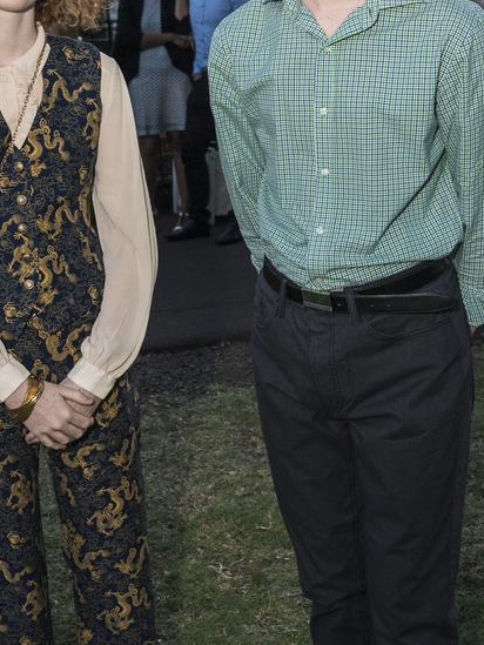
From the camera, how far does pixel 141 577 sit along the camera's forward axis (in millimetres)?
3129

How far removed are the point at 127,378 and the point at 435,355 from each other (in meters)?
0.83

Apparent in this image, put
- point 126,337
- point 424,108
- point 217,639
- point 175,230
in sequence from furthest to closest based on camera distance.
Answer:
point 175,230
point 217,639
point 126,337
point 424,108

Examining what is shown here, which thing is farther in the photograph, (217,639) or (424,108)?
(217,639)

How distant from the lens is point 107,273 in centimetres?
302

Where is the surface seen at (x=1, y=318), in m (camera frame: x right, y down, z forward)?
(-0.53, -0.01, 2.85)

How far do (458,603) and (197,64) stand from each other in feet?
21.2

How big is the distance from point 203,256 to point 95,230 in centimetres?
665

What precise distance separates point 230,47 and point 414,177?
1.65 ft

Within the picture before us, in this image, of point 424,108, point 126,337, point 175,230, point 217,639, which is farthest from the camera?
point 175,230

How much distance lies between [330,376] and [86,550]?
0.82 m

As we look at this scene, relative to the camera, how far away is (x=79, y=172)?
2.90 metres

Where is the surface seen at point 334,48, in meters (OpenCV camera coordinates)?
(0.18, -0.53, 2.50)

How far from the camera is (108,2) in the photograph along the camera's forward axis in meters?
3.45

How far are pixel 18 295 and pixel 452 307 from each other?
946 mm

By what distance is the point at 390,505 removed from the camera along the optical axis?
266 cm

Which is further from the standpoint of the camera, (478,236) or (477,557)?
(477,557)

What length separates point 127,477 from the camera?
305 cm

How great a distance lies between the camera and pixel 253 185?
115 inches

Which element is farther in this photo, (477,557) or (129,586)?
(477,557)

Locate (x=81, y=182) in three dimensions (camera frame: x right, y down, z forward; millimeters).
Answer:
(-363, -316, 2920)

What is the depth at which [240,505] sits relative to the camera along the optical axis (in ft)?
16.6

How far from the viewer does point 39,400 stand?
2820 mm
